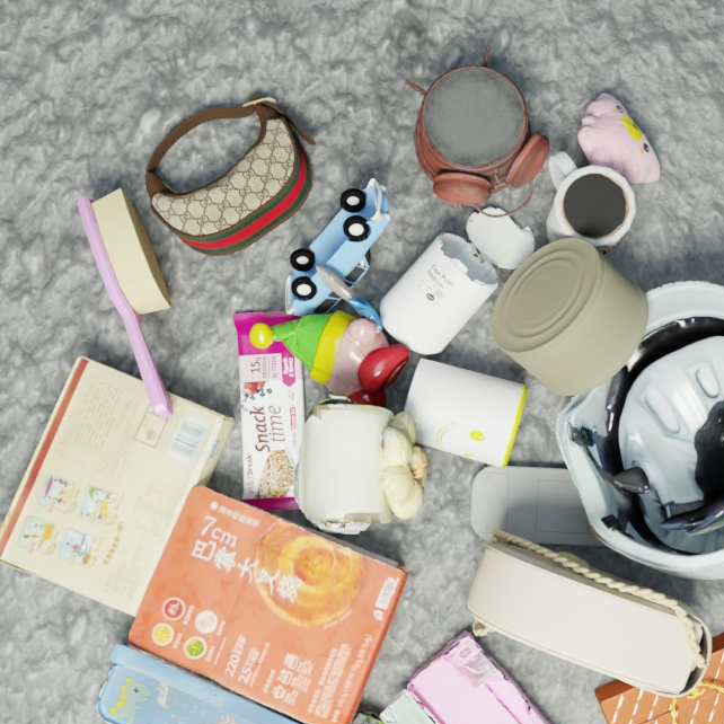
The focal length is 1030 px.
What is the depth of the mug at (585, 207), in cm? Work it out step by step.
Edges: (550, 156), (613, 247)
True size ≈ 10.7 cm
Size in pixels = √((613 − 550)² + (247 − 156)²) = 111 px
Distance = focal length × true size / size in pixels = 1030 × 10.7 / 111 = 99.3 cm
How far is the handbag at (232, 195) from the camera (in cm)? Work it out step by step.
Edges: (288, 116), (172, 232)
True size ≈ 16.1 cm
Size in pixels = √((288 − 172)² + (232 − 116)²) = 164 px
Distance = focal length × true size / size in pixels = 1030 × 16.1 / 164 = 101.1 cm
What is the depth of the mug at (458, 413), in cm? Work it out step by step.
Edges: (406, 398), (518, 428)
True size ≈ 11.1 cm
Size in pixels = √((518 − 406)² + (428 − 398)²) = 116 px
Distance = focal length × true size / size in pixels = 1030 × 11.1 / 116 = 98.6 cm
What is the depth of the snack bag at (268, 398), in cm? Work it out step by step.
Edges: (267, 312), (277, 510)
True size ≈ 19.5 cm
Size in pixels = √((277 − 267)² + (510 − 312)²) = 198 px
Distance = focal length × true size / size in pixels = 1030 × 19.5 / 198 = 101.4 cm
